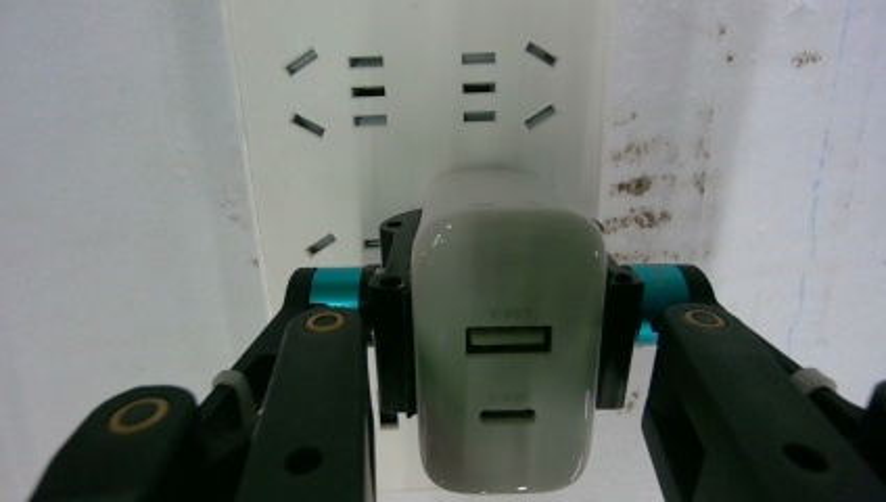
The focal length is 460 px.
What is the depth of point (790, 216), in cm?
14.6
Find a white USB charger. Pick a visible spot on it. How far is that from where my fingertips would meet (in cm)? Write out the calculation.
Where the fingertips would meet: pixel (478, 277), depth ~ 11.2 cm
White USB charger: pixel (508, 346), depth ~ 7.7 cm
Ahead = object depth - fingertip depth = 7.7 - 11.2 = -3.5 cm
Right of the fingertips ~ 0.2 cm
Down from the fingertips ~ 1.0 cm
Total distance = sqrt(ahead**2 + right**2 + down**2) = sqrt((-3.5)**2 + 0.2**2 + 1.0**2) = 3.6 cm
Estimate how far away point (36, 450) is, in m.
0.154
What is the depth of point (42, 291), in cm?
14.0
